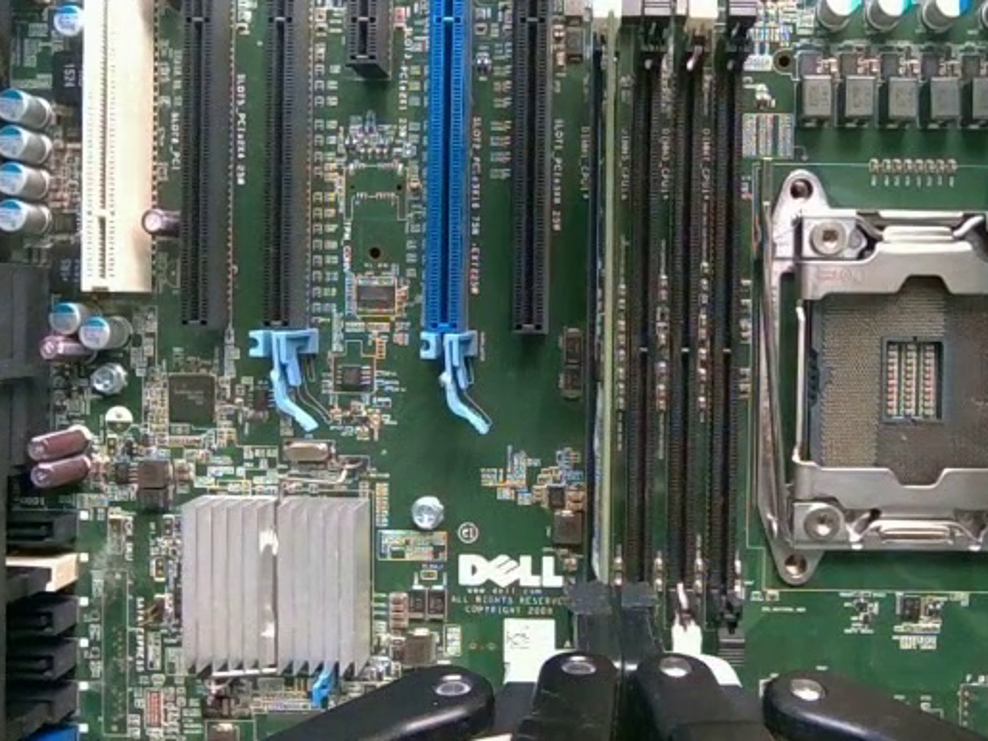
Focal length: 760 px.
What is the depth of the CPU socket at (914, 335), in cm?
19.1
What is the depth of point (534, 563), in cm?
19.6
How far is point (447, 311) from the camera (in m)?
0.187
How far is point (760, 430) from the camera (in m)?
0.192
